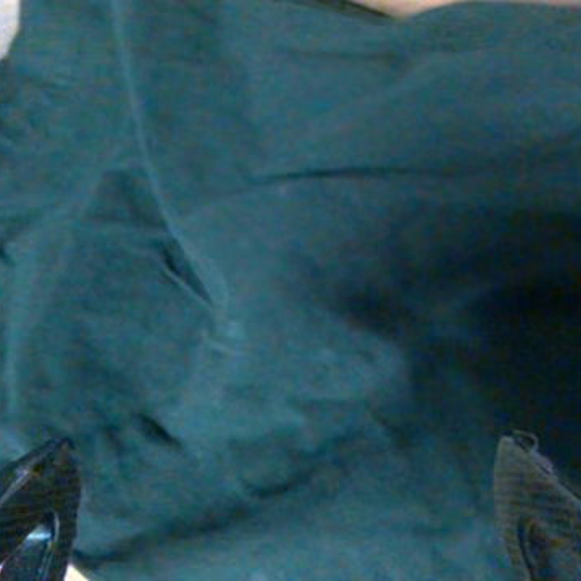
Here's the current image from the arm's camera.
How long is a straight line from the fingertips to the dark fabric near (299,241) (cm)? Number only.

12.4

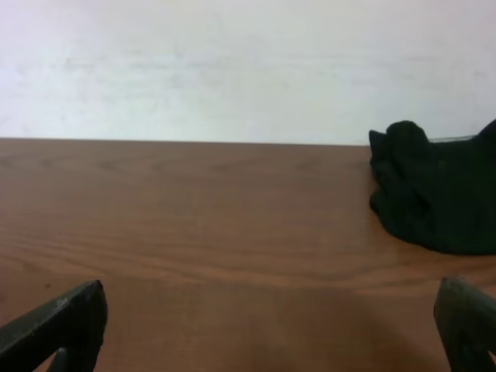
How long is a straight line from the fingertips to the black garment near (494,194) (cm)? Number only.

40.0

